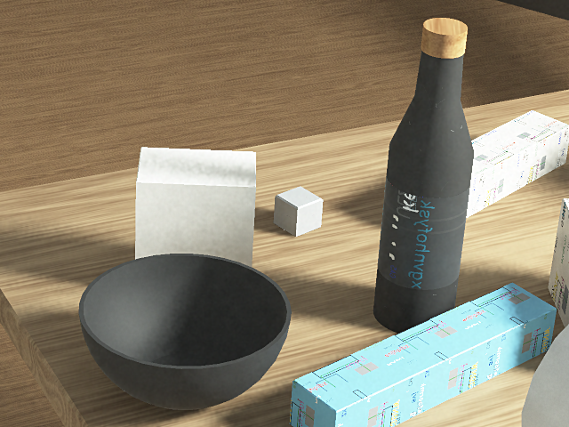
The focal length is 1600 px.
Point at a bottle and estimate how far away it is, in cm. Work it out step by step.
Location: (426, 189)
Edge pixels: (412, 326), (446, 18)
Size in pixels = √((446 - 412)² + (326 - 18)²) = 310 px
True size ≈ 22.8 cm
Distance = focal length × true size / size in pixels = 1600 × 22.8 / 310 = 117.7 cm
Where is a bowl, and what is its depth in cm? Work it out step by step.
Location: (184, 327)
Edge pixels: (82, 331), (287, 331)
Size in pixels = 287 - 82 = 205 px
True size ≈ 13.4 cm
Distance = focal length × true size / size in pixels = 1600 × 13.4 / 205 = 104.6 cm
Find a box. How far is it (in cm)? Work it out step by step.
Location: (196, 203)
Edge pixels: (136, 204), (254, 209)
Size in pixels = √((254 - 136)² + (209 - 204)²) = 118 px
True size ≈ 8.6 cm
Distance = focal length × true size / size in pixels = 1600 × 8.6 / 118 = 116.6 cm
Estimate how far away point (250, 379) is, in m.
1.041
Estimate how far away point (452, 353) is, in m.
1.083
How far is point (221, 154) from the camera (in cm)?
119.2
